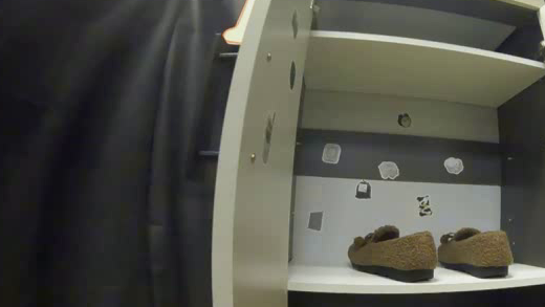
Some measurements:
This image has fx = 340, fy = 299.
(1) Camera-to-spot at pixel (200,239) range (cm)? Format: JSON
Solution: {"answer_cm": 82.9}
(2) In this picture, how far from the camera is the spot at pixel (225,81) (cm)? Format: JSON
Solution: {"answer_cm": 89.8}
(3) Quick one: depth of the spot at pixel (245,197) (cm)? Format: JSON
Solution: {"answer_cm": 24.9}
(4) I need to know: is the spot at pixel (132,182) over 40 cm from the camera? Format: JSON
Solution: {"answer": true}
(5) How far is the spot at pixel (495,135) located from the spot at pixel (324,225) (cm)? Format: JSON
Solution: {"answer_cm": 48.8}
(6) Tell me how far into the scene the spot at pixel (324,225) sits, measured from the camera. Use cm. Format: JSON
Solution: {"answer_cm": 72.5}
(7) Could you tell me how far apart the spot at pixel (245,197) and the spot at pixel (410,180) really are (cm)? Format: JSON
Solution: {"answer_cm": 56.6}
